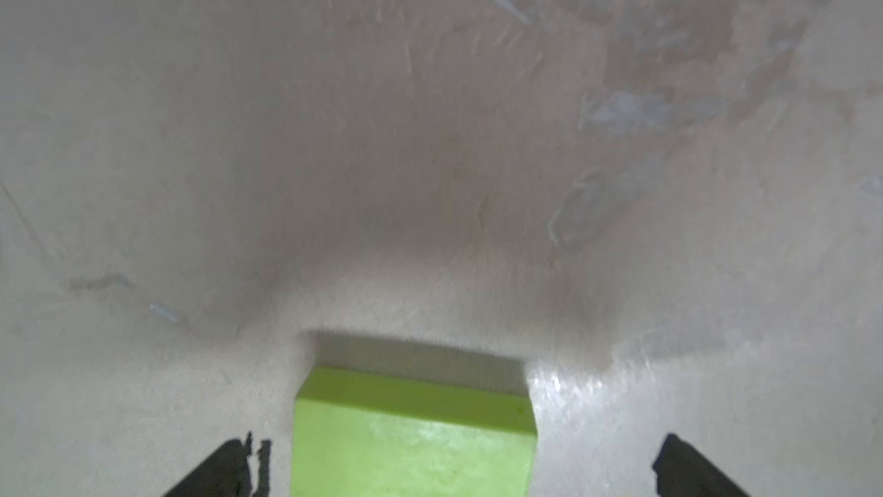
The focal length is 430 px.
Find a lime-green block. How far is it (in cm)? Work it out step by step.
Location: (409, 449)
Endpoints: (293, 431), (531, 466)
Size in pixels = √((531 − 293)² + (466 − 431)²) = 241 px
Physical size ≈ 6.0 cm
Distance from the camera = focal length × physical size / size in pixels = 430 × 6.0 / 241 = 10.7 cm
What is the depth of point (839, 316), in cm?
11.0
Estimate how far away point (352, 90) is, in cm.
10.1
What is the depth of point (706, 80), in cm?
9.8
